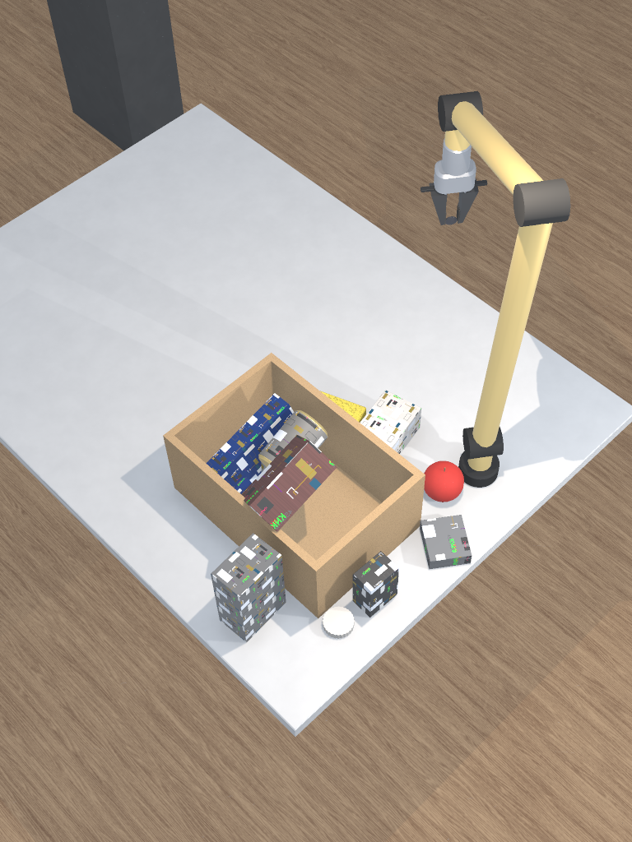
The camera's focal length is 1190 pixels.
* **distance the spot at (448, 470) to the cap seen at (338, 622):** 1 foot.
* **the box seen at (445, 542) to the spot at (261, 193) dist:** 3 feet.
* **the spot at (261, 193) or the box seen at (445, 542) in front:** The box seen at (445, 542).
* **the cap seen at (338, 622) distance to camera:** 7 feet.
* **the spot at (374, 272) distance to camera:** 8 feet.
